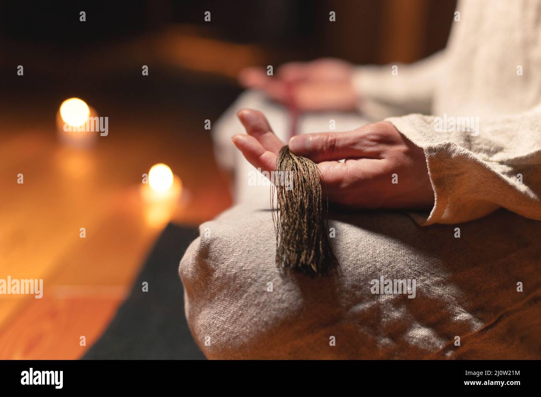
### In the real world, how long is the brown fibrous tassel? No need to be exact. Tell me briefly.
At its longest, the brown fibrous tassel measures roughly 10 cm.

### What would you say the width of the brown fibrous tassel is? No need to be exact. Tell me briefly.
Measured across, the brown fibrous tassel comes to 4 cm.

### How far does the camera sit from the brown fibrous tassel? No need to be exact. Tell me briefly.
Seen from the camera, the brown fibrous tassel lies at a depth of 58 cm.

